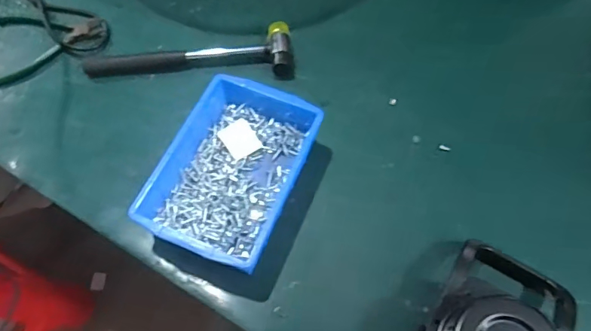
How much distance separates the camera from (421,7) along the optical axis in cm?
64.7

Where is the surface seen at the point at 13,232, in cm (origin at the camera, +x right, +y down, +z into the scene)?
(-79.4, 18.8, 125.6)

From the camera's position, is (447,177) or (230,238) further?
(447,177)

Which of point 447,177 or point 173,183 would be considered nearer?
point 173,183

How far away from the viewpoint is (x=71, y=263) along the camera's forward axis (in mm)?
1237

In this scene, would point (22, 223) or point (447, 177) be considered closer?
point (447, 177)

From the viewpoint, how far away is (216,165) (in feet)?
1.68

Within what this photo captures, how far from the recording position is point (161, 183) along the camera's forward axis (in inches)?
18.40

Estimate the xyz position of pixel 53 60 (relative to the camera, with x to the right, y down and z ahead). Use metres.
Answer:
(-0.325, -0.141, 0.600)

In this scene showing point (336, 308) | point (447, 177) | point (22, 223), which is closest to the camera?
point (336, 308)

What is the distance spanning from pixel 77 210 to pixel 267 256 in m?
0.22

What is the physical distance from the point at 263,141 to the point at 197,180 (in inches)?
3.52

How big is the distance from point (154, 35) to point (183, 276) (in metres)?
0.34

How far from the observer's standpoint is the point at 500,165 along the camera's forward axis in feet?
1.83

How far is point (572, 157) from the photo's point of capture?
0.54 m

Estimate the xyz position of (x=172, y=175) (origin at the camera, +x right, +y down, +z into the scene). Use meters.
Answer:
(-0.133, 0.011, 0.481)

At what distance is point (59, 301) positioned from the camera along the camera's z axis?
117.4 centimetres

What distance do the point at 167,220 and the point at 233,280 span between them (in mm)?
93

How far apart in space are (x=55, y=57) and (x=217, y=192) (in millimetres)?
312

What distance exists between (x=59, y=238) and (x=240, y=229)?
1.00m

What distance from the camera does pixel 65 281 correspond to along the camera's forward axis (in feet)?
3.99

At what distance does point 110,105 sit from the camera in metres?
0.56

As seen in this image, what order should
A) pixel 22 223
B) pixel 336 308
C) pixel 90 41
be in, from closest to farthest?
1. pixel 336 308
2. pixel 90 41
3. pixel 22 223
